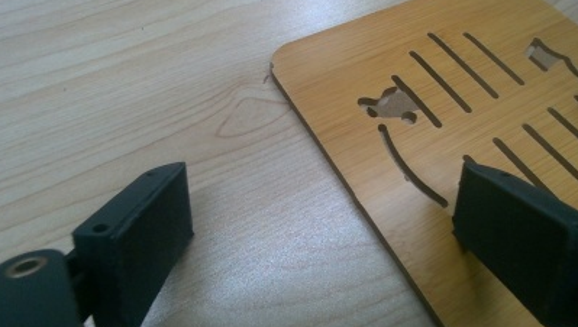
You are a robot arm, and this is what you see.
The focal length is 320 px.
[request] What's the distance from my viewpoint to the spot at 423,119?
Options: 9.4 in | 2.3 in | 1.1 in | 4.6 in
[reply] 4.6 in
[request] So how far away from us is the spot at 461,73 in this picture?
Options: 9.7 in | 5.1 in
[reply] 5.1 in
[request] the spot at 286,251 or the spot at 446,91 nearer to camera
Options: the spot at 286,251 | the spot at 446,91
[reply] the spot at 286,251
